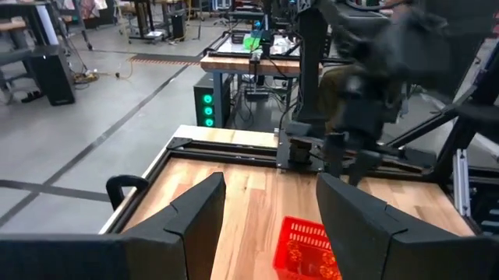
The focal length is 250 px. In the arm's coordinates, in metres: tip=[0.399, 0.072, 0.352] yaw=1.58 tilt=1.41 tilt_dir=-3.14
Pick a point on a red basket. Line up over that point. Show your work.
Red basket: at (302, 236)
Where the gripper would land: below the picture
Gap right in the picture ≈ 0.088 m
Gap up in the picture ≈ 0.250 m
Picture right, in the arm's axes = (cos(yaw), sin(yaw)) = (cos(1.58), sin(1.58)) = (-0.009, 1.000)
Picture up, in the arm's axes = (-sin(yaw), cos(yaw)) = (-1.000, -0.009)
Move = gap right × picture right + gap up × picture up = 0.088 × (-0.009, 1.000) + 0.250 × (-1.000, -0.009) = (-0.251, 0.086) m
Goal = tip + move = (0.399, 0.072) + (-0.251, 0.086) = (0.148, 0.158) m
Length of the move = √((-0.251)² + 0.086²) = 0.265 m
Lined up before moving (within 0.02 m)? 0.265 ≥ 0.02, so no
